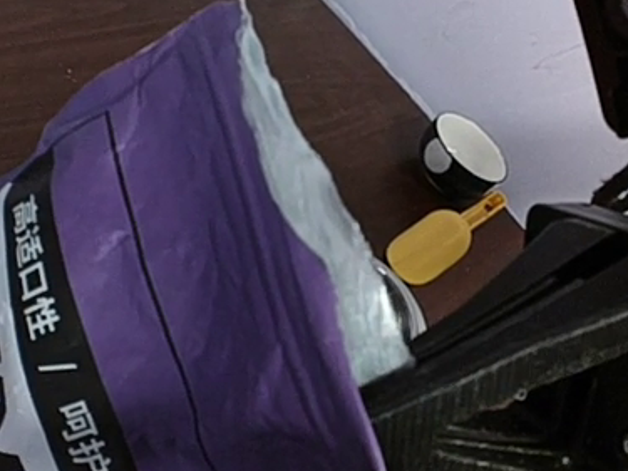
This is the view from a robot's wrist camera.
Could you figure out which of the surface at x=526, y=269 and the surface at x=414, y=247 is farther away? surface at x=414, y=247
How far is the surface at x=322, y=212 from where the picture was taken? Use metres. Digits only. 0.111
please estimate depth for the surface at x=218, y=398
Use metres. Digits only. 0.112
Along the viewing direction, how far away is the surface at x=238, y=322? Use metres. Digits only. 0.111
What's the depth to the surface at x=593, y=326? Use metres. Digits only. 0.094
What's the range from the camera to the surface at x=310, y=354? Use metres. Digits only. 0.100
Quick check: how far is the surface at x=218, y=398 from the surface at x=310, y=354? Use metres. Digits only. 0.026
